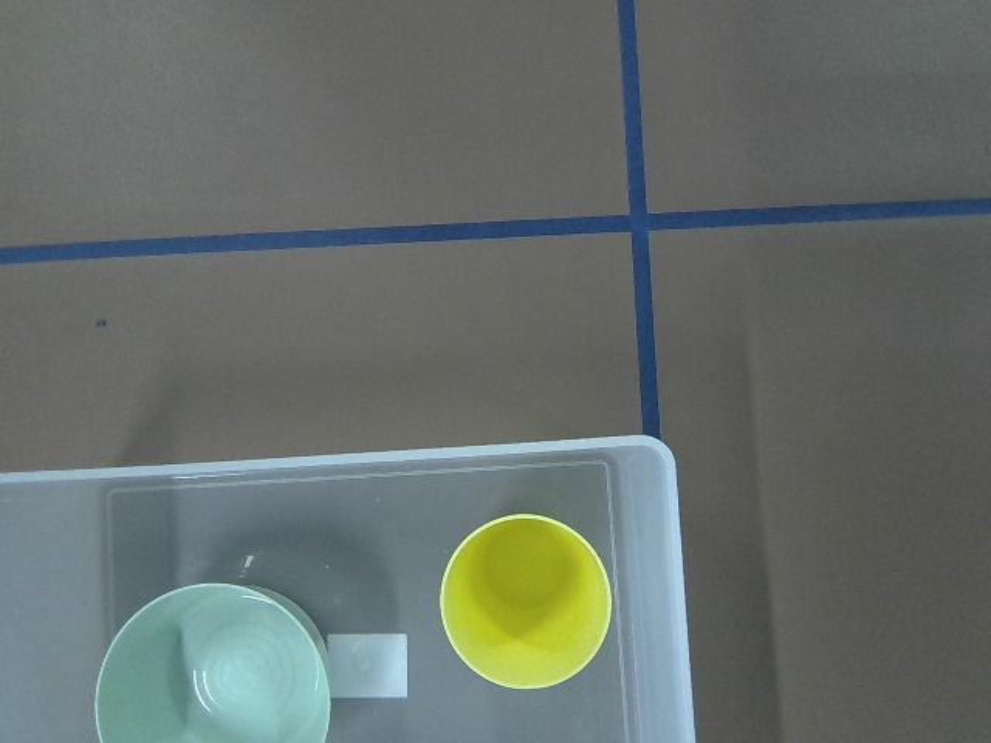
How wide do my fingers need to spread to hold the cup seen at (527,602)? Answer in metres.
0.082 m
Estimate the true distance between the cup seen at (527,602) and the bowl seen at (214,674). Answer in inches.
7.2 in
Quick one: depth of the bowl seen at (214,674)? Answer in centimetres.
40.7 cm
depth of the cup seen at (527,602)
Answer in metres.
0.402 m
